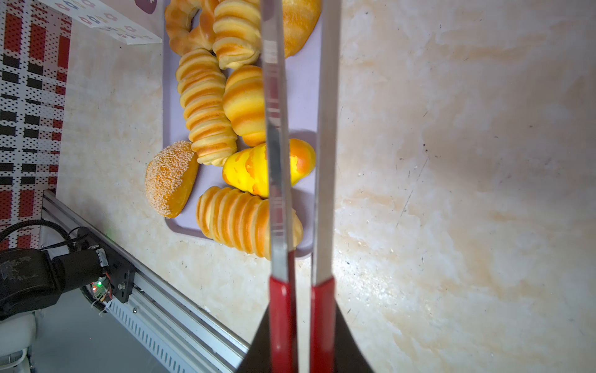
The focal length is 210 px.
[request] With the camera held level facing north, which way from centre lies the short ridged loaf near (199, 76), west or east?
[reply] west
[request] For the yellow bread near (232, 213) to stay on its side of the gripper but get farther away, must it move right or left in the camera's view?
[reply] left
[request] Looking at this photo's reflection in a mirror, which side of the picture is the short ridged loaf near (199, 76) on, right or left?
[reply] right
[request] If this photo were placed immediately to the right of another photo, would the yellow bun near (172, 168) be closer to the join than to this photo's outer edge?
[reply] yes
